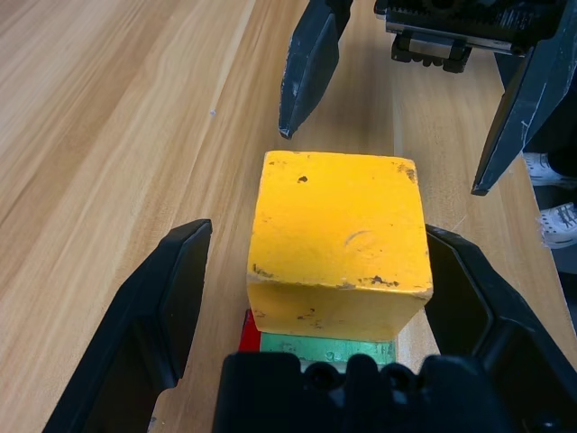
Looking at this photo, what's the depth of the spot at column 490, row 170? About 0.125 meters.
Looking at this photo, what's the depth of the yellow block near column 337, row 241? About 0.083 meters.
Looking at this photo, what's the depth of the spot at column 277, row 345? About 0.107 meters.
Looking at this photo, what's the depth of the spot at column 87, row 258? About 0.214 meters.
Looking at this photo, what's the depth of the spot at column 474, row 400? About 0.054 meters.
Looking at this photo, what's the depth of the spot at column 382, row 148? About 0.257 meters.
